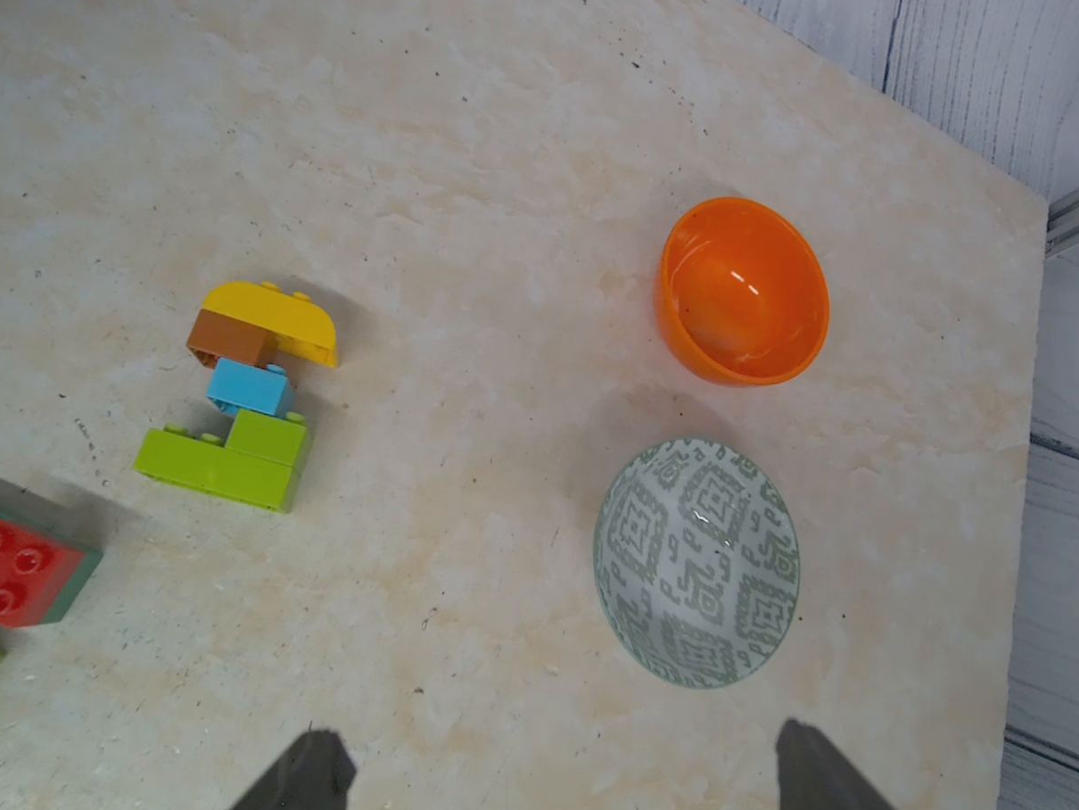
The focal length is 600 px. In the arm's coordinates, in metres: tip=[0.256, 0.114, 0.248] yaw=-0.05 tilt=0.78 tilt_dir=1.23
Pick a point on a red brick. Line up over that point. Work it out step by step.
Red brick: at (12, 571)
Spot straight below the gripper: (444, 633)
Error right in the image ≈ -0.178 m
Error up in the image ≈ 0.026 m
Image right, in the arm's axes = (cos(yaw), sin(yaw)) = (cos(-0.05), sin(-0.05)) = (0.999, -0.050)
Image up, in the arm's axes = (-sin(yaw), cos(yaw)) = (0.050, 0.999)
Move = error right · image right + error up · image up = -0.178 · (0.999, -0.050) + 0.026 · (0.050, 0.999) = (-0.177, 0.035) m
Goal = tip + move = (0.256, 0.114) + (-0.177, 0.035) = (0.079, 0.149) m
Length of the move = √((-0.177)² + 0.035²) = 0.180 m
Lined up to begin with (within 0.02 m)? 0.180 ≥ 0.02, so no
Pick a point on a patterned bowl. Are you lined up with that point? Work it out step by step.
Patterned bowl: at (699, 563)
Spot straight below the gripper: (444, 633)
Error right in the image ≈ 0.140 m
Error up in the image ≈ 0.034 m
Image right, in the arm's axes = (cos(yaw), sin(yaw)) = (cos(-0.05), sin(-0.05)) = (0.999, -0.050)
Image up, in the arm's axes = (-sin(yaw), cos(yaw)) = (0.050, 0.999)
Move = error right · image right + error up · image up = 0.140 · (0.999, -0.050) + 0.034 · (0.050, 0.999) = (0.142, 0.027) m
Goal = tip + move = (0.256, 0.114) + (0.142, 0.027) = (0.398, 0.141) m
Length of the move = √(0.142² + 0.027²) = 0.145 m
Lined up (within 0.02 m)? 0.145 ≥ 0.02, so no
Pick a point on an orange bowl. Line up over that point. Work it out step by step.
Orange bowl: at (745, 289)
Spot straight below the gripper: (444, 633)
Error right in the image ≈ 0.176 m
Error up in the image ≈ 0.192 m
Image right, in the arm's axes = (cos(yaw), sin(yaw)) = (cos(-0.05), sin(-0.05)) = (0.999, -0.050)
Image up, in the arm's axes = (-sin(yaw), cos(yaw)) = (0.050, 0.999)
Move = error right · image right + error up · image up = 0.176 · (0.999, -0.050) + 0.192 · (0.050, 0.999) = (0.185, 0.183) m
Goal = tip + move = (0.256, 0.114) + (0.185, 0.183) = (0.441, 0.297) m
Length of the move = √(0.185² + 0.183²) = 0.260 m
Lined up to begin with (within 0.02 m)? 0.260 ≥ 0.02, so no
